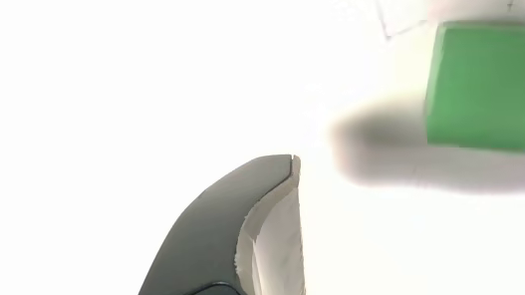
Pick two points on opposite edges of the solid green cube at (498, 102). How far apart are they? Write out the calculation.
Physical size ≈ 4.2 cm
Edges: (494, 148), (506, 24)
Size in the image = √((506 - 494)² + (148 - 24)²) = 125 px
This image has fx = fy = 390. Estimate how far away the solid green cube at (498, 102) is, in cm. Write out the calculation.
Distance = focal length · physical size / size in the image = 390 · 4.2 / 125 = 13.1 cm
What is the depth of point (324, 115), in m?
0.192
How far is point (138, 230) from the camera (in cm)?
25.7
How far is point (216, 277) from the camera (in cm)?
7.4
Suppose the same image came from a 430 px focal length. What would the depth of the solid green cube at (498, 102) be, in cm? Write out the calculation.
Distance = focal length · physical size / size in the image = 430 · 4.2 / 125 = 14.4 cm
